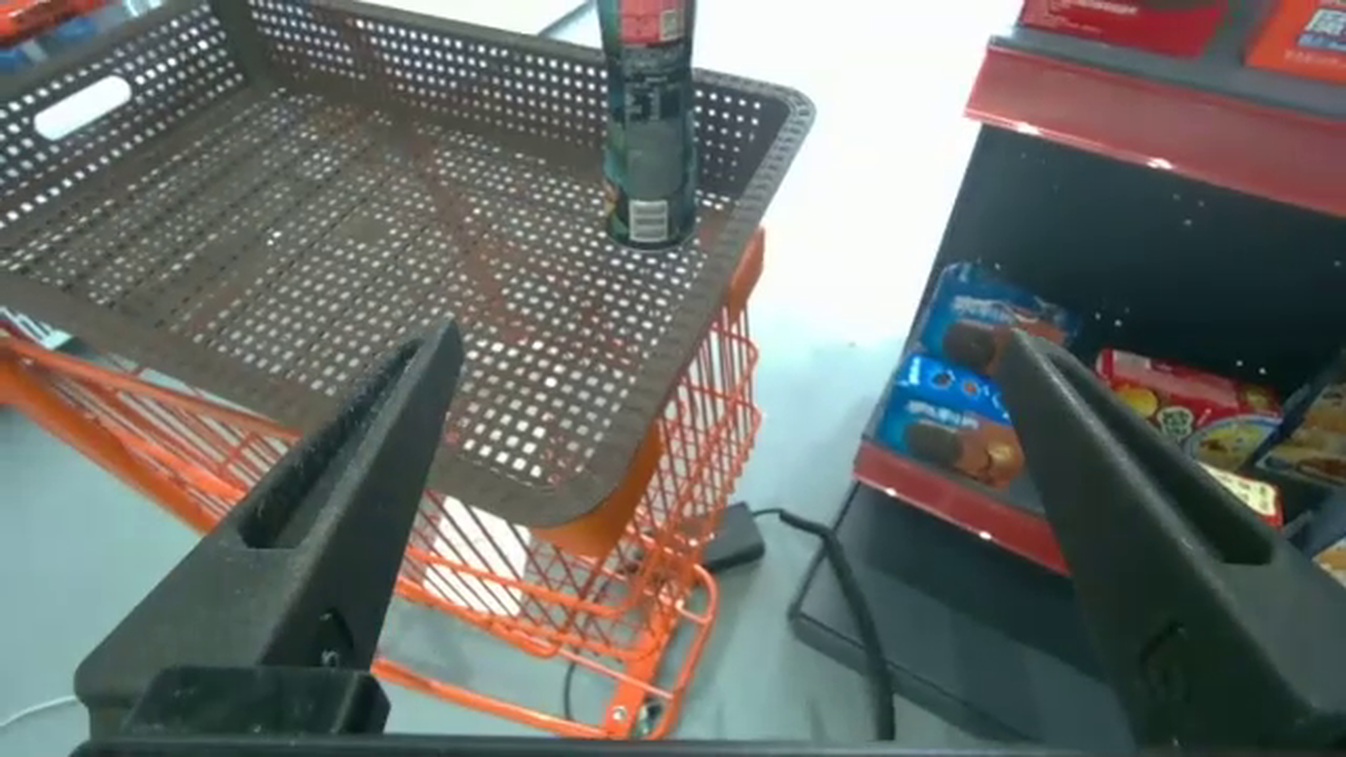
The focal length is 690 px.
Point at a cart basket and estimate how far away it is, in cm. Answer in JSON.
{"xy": [255, 232], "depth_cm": 46.5}
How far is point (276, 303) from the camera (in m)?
0.43
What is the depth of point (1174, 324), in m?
0.65
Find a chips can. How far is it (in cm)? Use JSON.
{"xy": [644, 127], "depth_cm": 37.8}
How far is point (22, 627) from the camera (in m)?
1.05
